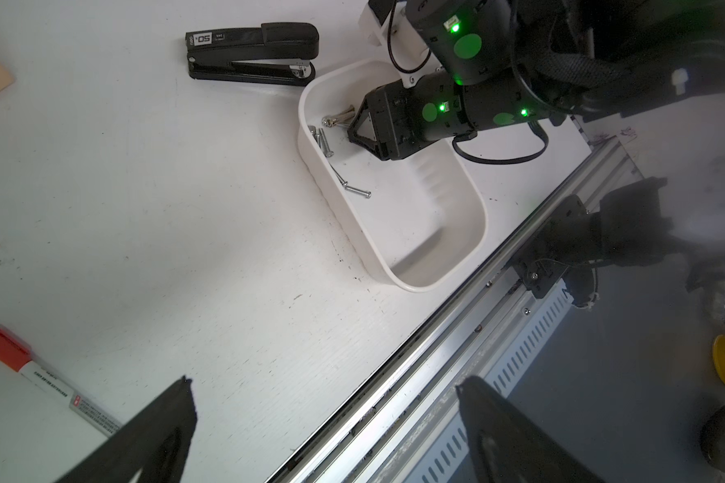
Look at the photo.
After going 5.5 centimeters forward, am I still short of the red-capped marker at (43, 379)? yes
My fingers vs the red-capped marker at (43, 379): how far apart, left to right? left: 23.6 centimeters
